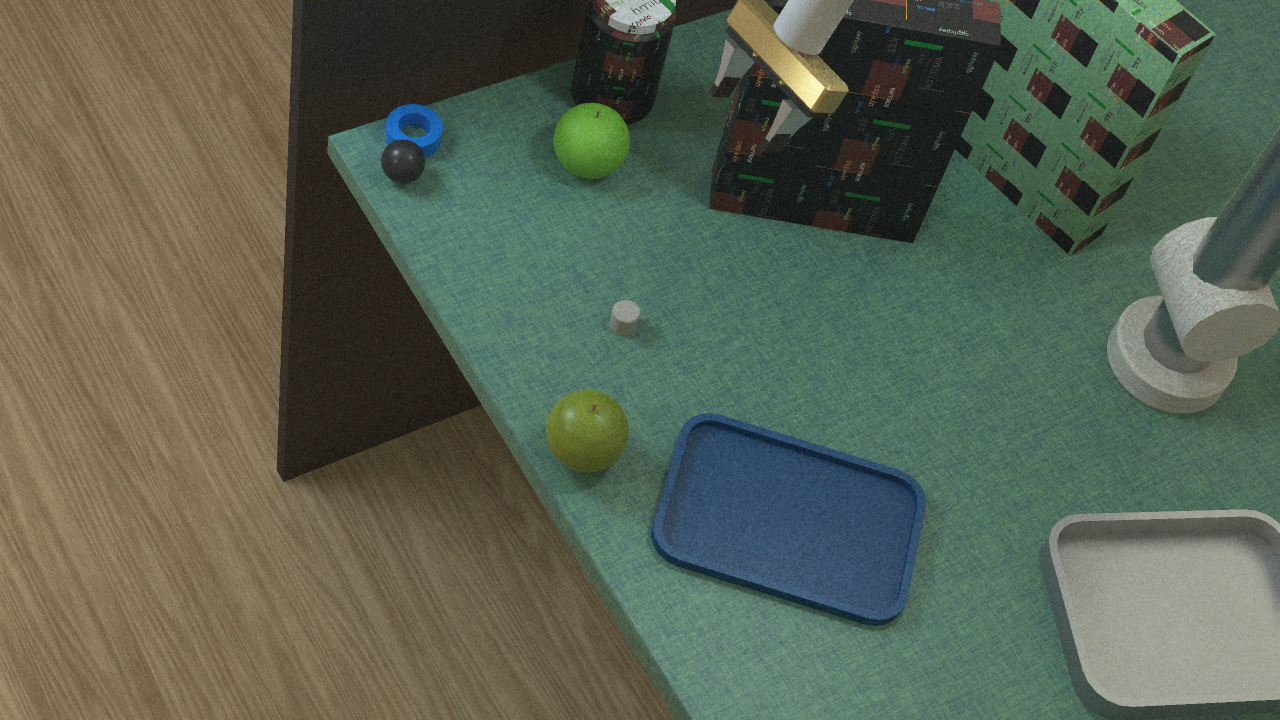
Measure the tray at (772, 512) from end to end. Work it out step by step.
Actual size ~ 23.3 cm
Endpoints: (666, 480), (915, 557)
Apparent size = sqrt((915 - 666)**2 + (557 - 480)**2) = 261 px
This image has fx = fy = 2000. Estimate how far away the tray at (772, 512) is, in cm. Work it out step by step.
Distance = focal length * actual size / apparent size = 2000 * 23.3 / 261 = 178.5 cm
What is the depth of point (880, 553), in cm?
179.3
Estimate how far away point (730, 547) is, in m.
1.770
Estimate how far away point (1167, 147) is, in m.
2.151
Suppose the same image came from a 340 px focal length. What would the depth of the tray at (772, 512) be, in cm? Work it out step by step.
Distance = focal length * actual size / apparent size = 340 * 23.3 / 261 = 30.4 cm
